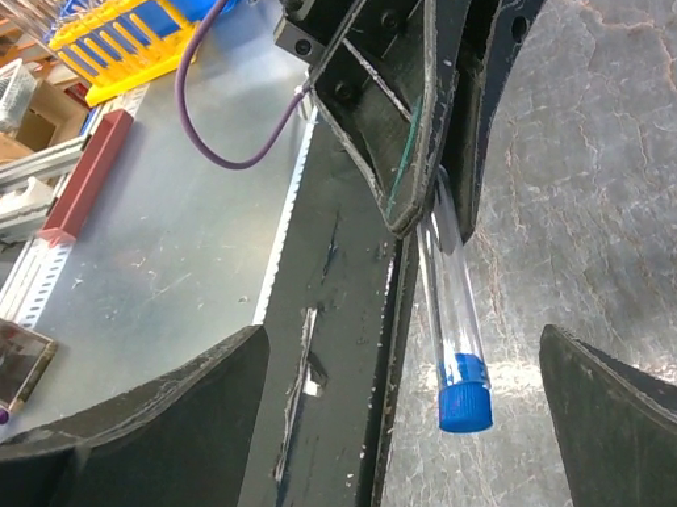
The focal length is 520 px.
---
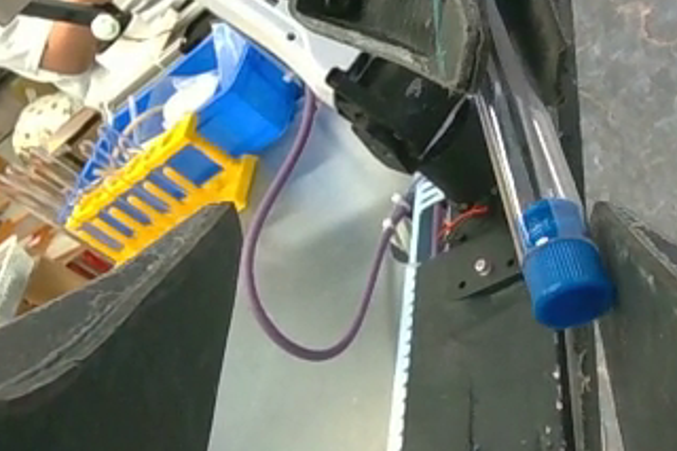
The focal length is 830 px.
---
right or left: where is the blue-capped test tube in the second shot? right
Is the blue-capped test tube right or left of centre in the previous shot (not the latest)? right
